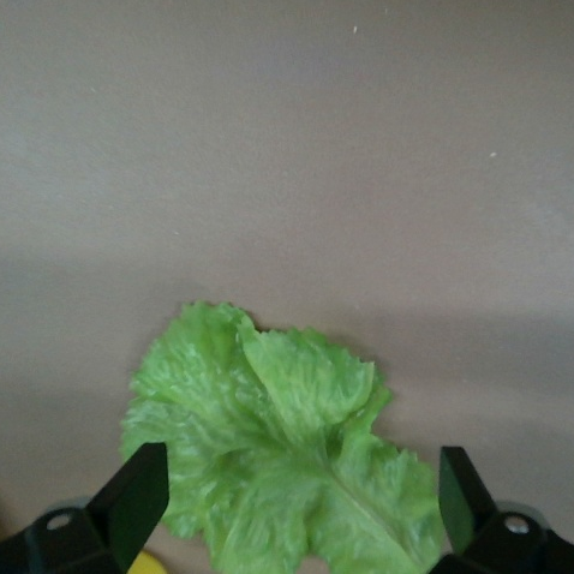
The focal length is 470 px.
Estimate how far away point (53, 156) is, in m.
0.214
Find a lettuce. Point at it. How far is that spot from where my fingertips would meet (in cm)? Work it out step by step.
Where the fingertips would meet: at (306, 457), depth ≈ 16.4 cm
Lettuce: at (282, 474), depth ≈ 21.8 cm
Ahead = object depth − fingertip depth = 21.8 − 16.4 = 5.4 cm
Right of the fingertips ≈ -1.5 cm
Down from the fingertips ≈ 2.8 cm
Straight-line distance = √(ahead² + right² + down²) = √(5.4² + (-1.5)² + 2.8²) = 6.3 cm
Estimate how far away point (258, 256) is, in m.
0.218
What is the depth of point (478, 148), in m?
0.215
